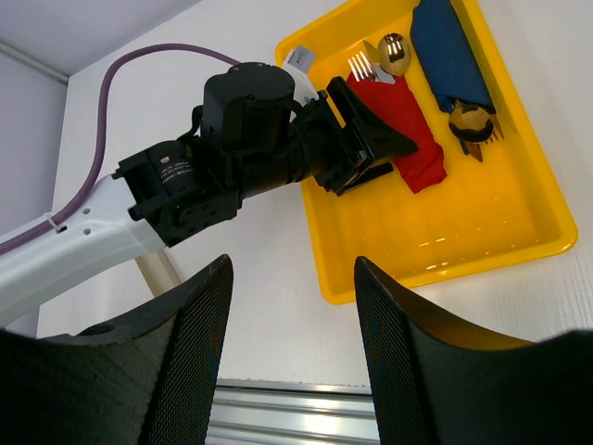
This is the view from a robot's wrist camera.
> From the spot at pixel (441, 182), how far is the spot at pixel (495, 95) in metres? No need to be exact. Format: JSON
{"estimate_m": 0.11}
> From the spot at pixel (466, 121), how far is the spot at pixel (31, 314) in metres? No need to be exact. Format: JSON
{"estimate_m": 0.93}
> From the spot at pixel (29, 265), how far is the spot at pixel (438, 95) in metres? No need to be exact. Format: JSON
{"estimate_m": 0.44}
